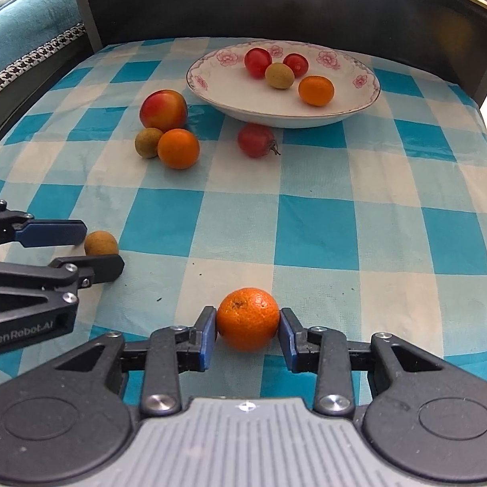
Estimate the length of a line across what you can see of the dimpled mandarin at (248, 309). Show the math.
Physical size ≈ 3.0 cm
Edges: (248, 287), (248, 351)
Size in pixels = 351 - 287 = 64 px
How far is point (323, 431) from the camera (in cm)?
4.8
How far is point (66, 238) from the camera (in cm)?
17.6
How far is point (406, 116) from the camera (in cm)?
25.5
